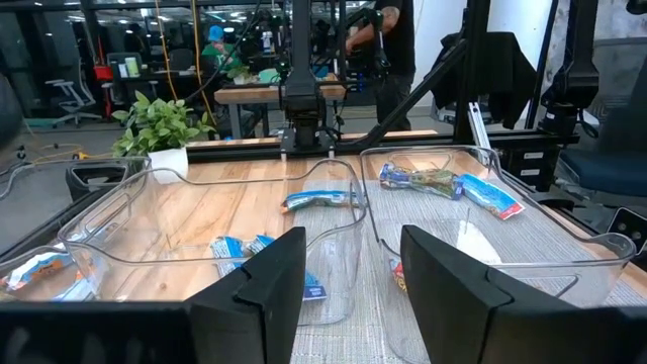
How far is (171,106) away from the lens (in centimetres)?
60.6

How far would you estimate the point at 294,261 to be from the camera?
8.4cm

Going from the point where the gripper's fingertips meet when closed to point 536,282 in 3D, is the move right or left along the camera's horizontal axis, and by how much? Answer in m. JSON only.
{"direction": "right", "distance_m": 0.214}

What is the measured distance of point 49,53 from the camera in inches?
159.82

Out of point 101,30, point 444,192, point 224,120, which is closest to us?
point 444,192

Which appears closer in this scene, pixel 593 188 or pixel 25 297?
pixel 25 297

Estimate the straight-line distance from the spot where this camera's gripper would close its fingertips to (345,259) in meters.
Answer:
0.294

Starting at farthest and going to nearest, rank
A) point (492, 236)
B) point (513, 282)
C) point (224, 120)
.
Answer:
1. point (224, 120)
2. point (492, 236)
3. point (513, 282)

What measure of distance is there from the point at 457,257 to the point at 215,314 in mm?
60

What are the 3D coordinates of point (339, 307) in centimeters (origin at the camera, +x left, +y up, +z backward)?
(-1.3, -12.3, -32.8)

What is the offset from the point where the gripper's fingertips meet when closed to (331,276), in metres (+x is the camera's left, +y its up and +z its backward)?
(0.004, -0.085, -0.263)

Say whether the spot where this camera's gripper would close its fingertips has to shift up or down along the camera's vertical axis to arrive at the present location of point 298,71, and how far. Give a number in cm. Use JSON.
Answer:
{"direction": "up", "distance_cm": 25.2}

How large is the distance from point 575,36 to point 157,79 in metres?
3.893

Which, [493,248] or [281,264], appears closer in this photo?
[281,264]

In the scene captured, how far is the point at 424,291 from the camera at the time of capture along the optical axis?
0.283 ft

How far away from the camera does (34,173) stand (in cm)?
62.9

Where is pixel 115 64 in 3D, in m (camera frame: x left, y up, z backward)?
(2.308, 1.326, -3.555)

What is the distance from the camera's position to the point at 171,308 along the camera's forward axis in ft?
0.114

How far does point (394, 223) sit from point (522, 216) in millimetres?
189

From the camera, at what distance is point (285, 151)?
0.746 meters

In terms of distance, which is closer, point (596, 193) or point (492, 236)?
point (492, 236)

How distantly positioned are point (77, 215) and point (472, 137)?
2.552ft

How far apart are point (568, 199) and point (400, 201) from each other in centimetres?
25.8

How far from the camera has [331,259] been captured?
15.61 inches

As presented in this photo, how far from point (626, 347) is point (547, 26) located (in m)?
3.507

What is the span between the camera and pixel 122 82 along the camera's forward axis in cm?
362.8

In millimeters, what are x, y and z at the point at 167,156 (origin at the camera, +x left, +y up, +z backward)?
(297, 54, -609)
